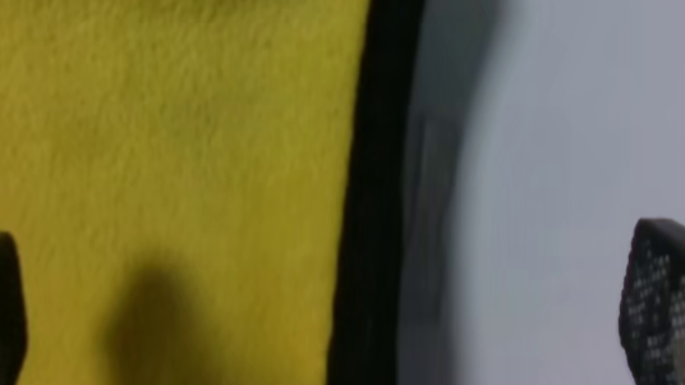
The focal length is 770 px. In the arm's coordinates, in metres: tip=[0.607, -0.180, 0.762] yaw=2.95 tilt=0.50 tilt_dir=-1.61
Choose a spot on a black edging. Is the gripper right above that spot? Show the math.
Black edging: at (362, 365)
Spot straight below the gripper: (324, 273)
Offset right in the picture ≈ 0.006 m
Offset up in the picture ≈ -0.014 m
Picture right, in the arm's axes = (cos(yaw), sin(yaw)) = (cos(2.95), sin(2.95)) = (-0.982, 0.190)
Picture up, in the arm's axes = (-sin(yaw), cos(yaw)) = (-0.190, -0.982)
Move = offset right × picture right + offset up × picture up = 0.006 × (-0.982, 0.190) + (-0.014) × (-0.190, -0.982) = (-0.003, 0.015) m
Goal = tip + move = (0.607, -0.180) + (-0.003, 0.015) = (0.604, -0.165) m
Length of the move = √((-0.003)² + 0.015²) = 0.015 m
Lined up (within 0.02 m)? 0.015 < 0.02, so yes
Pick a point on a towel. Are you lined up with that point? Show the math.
Towel: at (148, 59)
Spot straight below the gripper: (324, 273)
Offset right in the picture ≈ -0.033 m
Offset up in the picture ≈ 0.039 m
Picture right, in the arm's axes = (cos(yaw), sin(yaw)) = (cos(2.95), sin(2.95)) = (-0.982, 0.190)
Picture up, in the arm's axes = (-sin(yaw), cos(yaw)) = (-0.190, -0.982)
Move = offset right × picture right + offset up × picture up = -0.033 × (-0.982, 0.190) + 0.039 × (-0.190, -0.982) = (0.025, -0.045) m
Goal = tip + move = (0.607, -0.180) + (0.025, -0.045) = (0.632, -0.225) m
Length of the move = √(0.025² + (-0.045)²) = 0.051 m
Lined up (within 0.02 m)? 0.051 ≥ 0.02, so no
